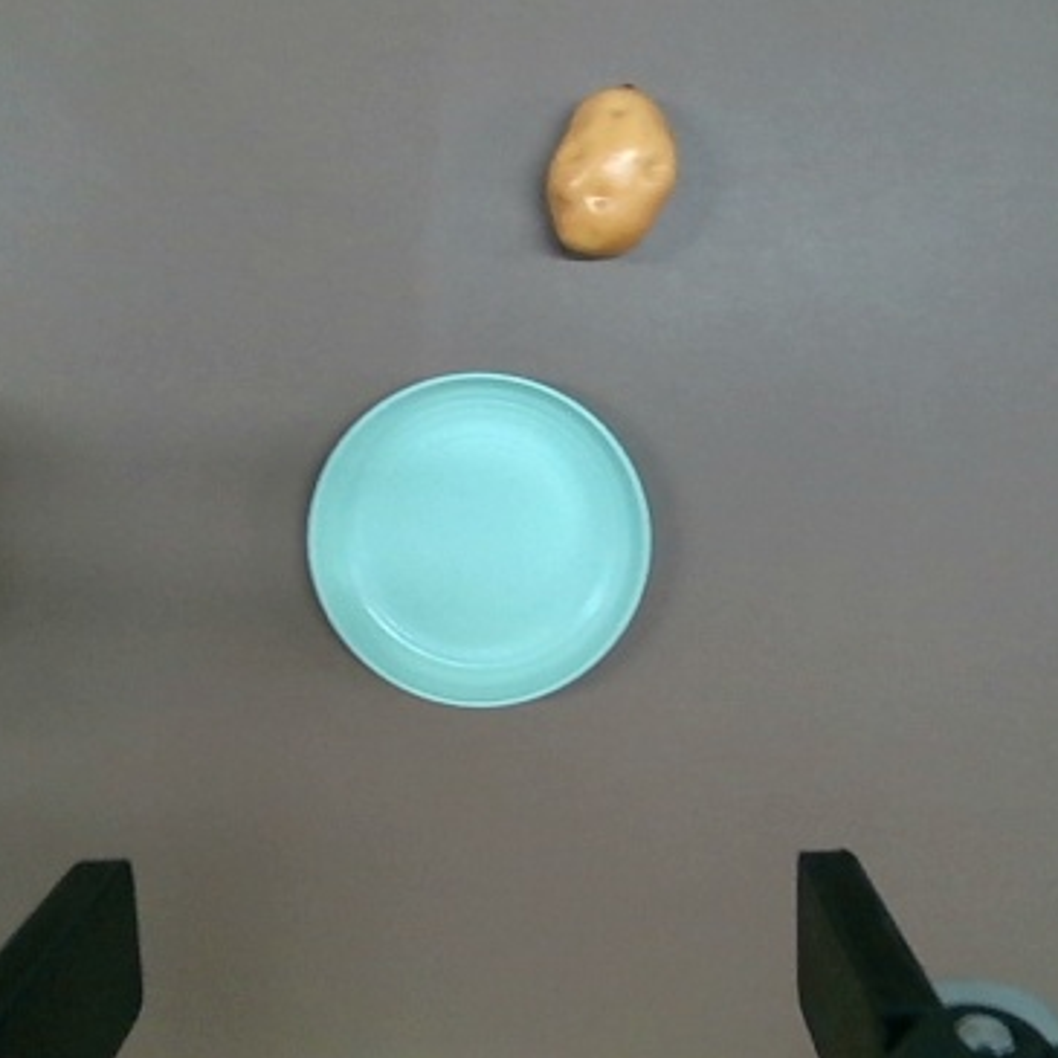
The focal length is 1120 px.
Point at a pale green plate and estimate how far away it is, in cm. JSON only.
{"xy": [479, 534], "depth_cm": 66.5}
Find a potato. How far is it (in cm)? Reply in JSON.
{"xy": [610, 175], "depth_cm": 59.8}
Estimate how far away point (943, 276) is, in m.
0.659
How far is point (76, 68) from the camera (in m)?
0.640
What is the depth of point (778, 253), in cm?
65.7
